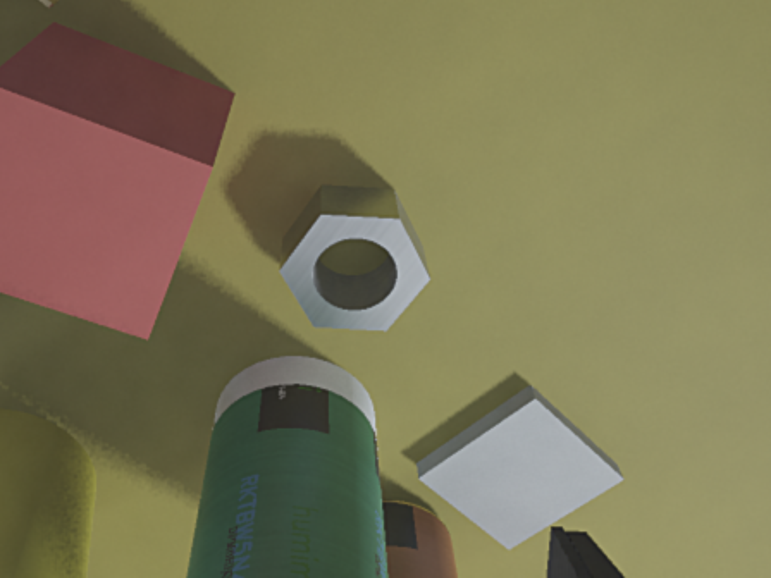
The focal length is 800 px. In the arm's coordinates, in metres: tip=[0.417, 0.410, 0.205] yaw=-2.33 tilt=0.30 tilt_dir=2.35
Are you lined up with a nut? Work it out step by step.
Nut: pixel (362, 291)
Where the gripper would land: (280, 134)
Error right in the picture ≈ 0.026 m
Error up in the picture ≈ -0.047 m
Picture right, in the arm's axes = (cos(yaw), sin(yaw)) = (cos(-2.33), sin(-2.33)) = (-0.688, -0.725)
Picture up, in the arm's axes = (-sin(yaw), cos(yaw)) = (0.725, -0.688)
Move = error right · picture right + error up · picture up = 0.026 · (-0.688, -0.725) + (-0.047) · (0.725, -0.688) = (-0.052, 0.013) m
Goal = tip + move = (0.417, 0.410) + (-0.052, 0.013) = (0.365, 0.423) m
Length of the move = √((-0.052)² + 0.013²) = 0.054 m
Lined up (within 0.02 m)? 0.054 ≥ 0.02, so no
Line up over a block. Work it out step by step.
Block: pixel (85, 178)
Where the gripper would land: (280, 134)
Error right in the picture ≈ -0.043 m
Error up in the picture ≈ 0.009 m (measured in the arm's xy plane; from this camera angle, the point appears below the landing spot)
Picture right, in the arm's axes = (cos(yaw), sin(yaw)) = (cos(-2.33), sin(-2.33)) = (-0.688, -0.725)
Picture up, in the arm's axes = (-sin(yaw), cos(yaw)) = (0.725, -0.688)
Move = error right · picture right + error up · picture up = -0.043 · (-0.688, -0.725) + 0.009 · (0.725, -0.688) = (0.036, 0.025) m
Goal = tip + move = (0.417, 0.410) + (0.036, 0.025) = (0.453, 0.435) m
Length of the move = √(0.036² + 0.025²) = 0.044 m
Already lined up (within 0.02 m)? 0.044 ≥ 0.02, so no
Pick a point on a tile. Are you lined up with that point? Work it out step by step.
Tile: pixel (518, 468)
Where the gripper would land: (280, 134)
Error right in the picture ≈ 0.086 m
Error up in the picture ≈ -0.124 m
Picture right, in the arm's axes = (cos(yaw), sin(yaw)) = (cos(-2.33), sin(-2.33)) = (-0.688, -0.725)
Picture up, in the arm's axes = (-sin(yaw), cos(yaw)) = (0.725, -0.688)
Move = error right · picture right + error up · picture up = 0.086 · (-0.688, -0.725) + (-0.124) · (0.725, -0.688) = (-0.149, 0.023) m
Goal = tip + move = (0.417, 0.410) + (-0.149, 0.023) = (0.268, 0.433) m
Length of the move = √((-0.149)² + 0.023²) = 0.151 m
Lined up (within 0.02 m)? 0.151 ≥ 0.02, so no
